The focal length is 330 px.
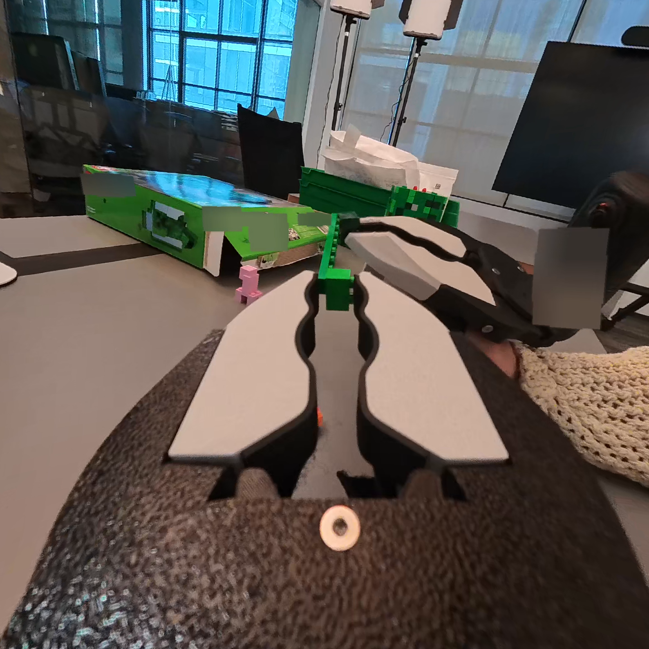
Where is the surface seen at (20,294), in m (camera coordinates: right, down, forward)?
(-0.262, -0.028, 0.294)

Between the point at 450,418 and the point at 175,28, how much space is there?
5930 millimetres

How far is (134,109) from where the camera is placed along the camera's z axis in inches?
129.85

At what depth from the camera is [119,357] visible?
9.72 inches

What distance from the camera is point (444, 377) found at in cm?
8.1

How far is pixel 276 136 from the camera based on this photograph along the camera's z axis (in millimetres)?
1412

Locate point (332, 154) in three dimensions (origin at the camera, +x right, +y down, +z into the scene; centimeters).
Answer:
(1.7, -32.7, 60.2)

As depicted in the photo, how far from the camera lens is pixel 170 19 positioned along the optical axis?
13.249ft

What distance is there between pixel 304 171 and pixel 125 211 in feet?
1.19

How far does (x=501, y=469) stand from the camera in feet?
0.21

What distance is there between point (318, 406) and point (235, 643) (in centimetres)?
19.9

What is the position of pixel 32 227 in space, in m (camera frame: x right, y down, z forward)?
(-0.374, -0.127, 0.430)

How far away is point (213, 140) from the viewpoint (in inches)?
137.63

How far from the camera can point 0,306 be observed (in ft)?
0.90

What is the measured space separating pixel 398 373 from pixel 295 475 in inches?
5.16

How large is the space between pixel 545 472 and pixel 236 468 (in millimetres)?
57

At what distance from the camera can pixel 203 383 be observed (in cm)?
8.1
